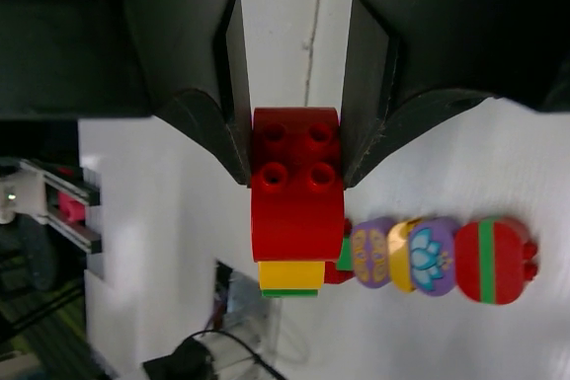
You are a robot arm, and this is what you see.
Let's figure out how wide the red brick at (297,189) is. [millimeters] Approximately 32 mm
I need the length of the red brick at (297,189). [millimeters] Approximately 56 mm
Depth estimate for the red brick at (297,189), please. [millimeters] Approximately 134 mm
